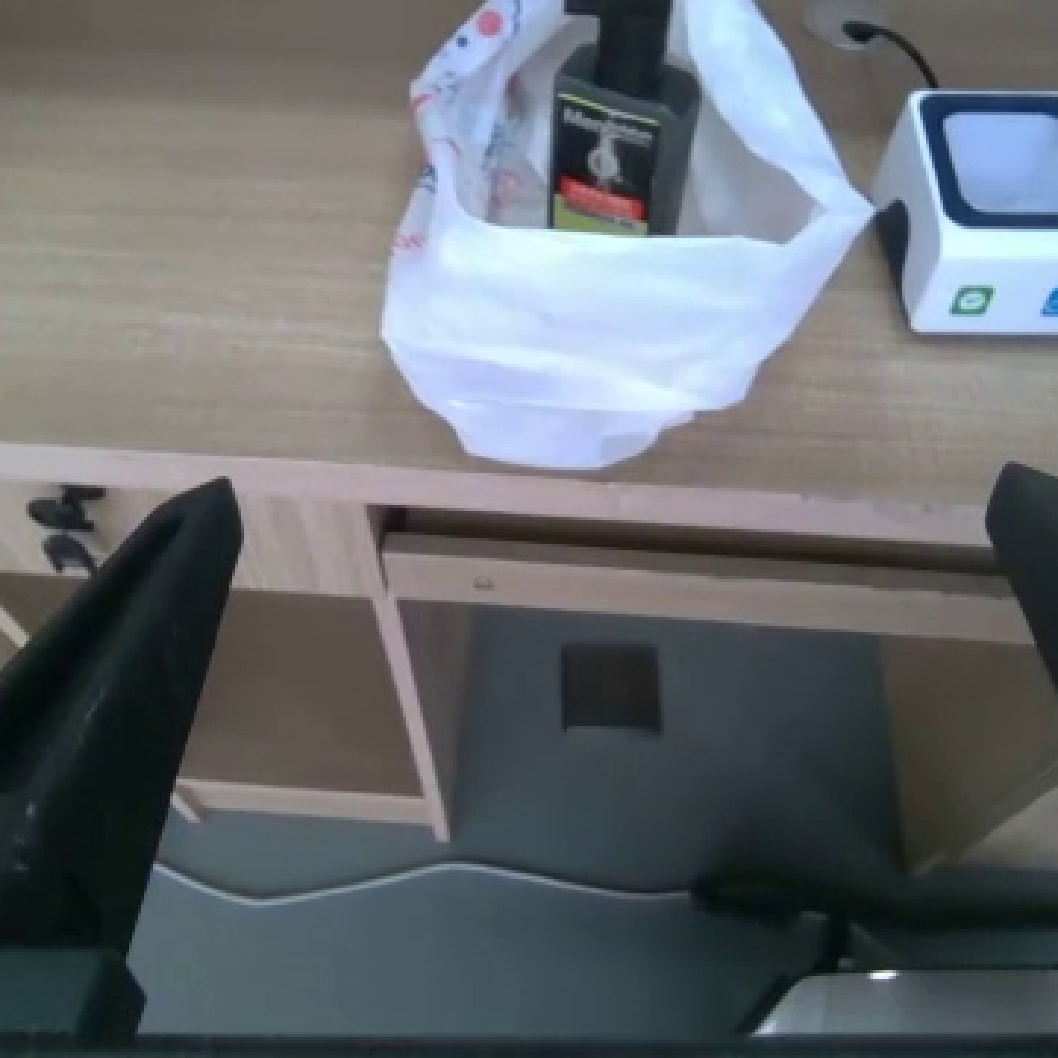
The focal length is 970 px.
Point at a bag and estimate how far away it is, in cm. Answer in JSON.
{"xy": [568, 336], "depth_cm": 35.9}
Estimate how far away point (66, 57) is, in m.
0.591
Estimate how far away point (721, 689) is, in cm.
113.1
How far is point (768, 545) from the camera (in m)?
0.521
